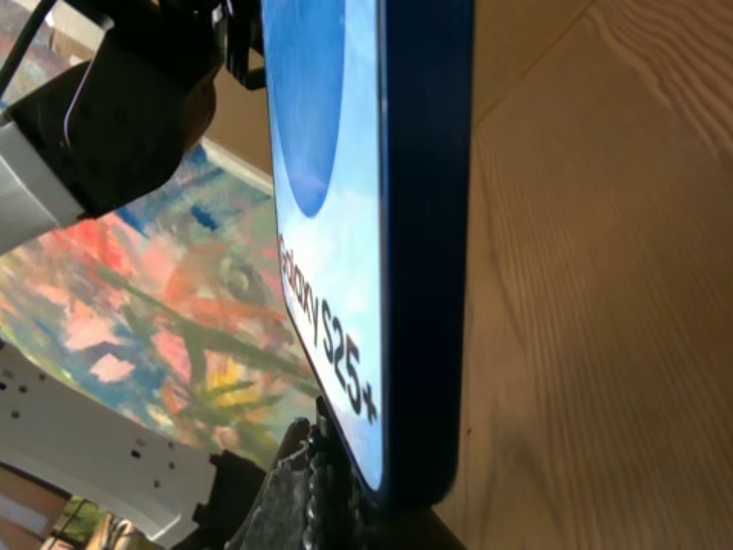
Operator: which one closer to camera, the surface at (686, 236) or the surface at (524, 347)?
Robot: The surface at (686, 236).
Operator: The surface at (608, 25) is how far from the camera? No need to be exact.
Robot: 57 centimeters.
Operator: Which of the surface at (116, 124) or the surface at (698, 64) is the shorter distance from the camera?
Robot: The surface at (116, 124).
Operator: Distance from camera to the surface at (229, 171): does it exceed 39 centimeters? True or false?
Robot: True.
